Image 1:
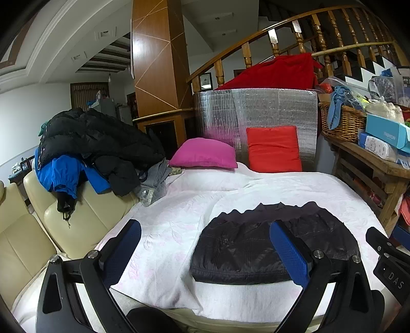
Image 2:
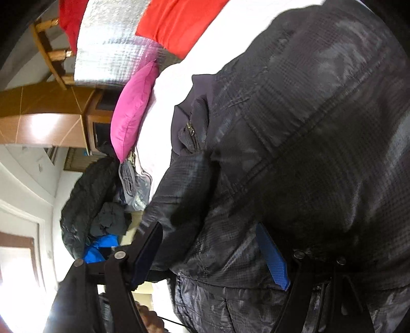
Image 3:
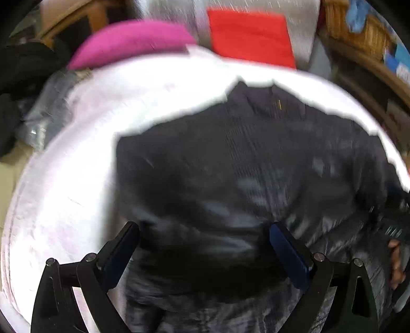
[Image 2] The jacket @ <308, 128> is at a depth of 8.0 cm.
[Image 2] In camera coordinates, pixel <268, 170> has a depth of 11.1 cm.
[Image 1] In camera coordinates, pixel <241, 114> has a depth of 110.9 cm.
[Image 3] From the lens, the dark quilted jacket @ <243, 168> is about 15.4 cm away.
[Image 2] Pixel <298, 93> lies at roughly 8.1 cm from the camera.
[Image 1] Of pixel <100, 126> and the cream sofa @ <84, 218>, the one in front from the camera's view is the cream sofa @ <84, 218>.
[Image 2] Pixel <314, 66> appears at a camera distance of 6.3 cm.
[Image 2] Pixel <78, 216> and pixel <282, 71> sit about 90.9 cm from each other.
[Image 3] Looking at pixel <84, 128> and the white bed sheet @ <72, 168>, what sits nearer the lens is the white bed sheet @ <72, 168>.
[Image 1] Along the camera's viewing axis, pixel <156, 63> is 89.0 cm out.
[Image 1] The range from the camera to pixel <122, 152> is 64.7 cm.
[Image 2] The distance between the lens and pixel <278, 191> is 10.3 cm.
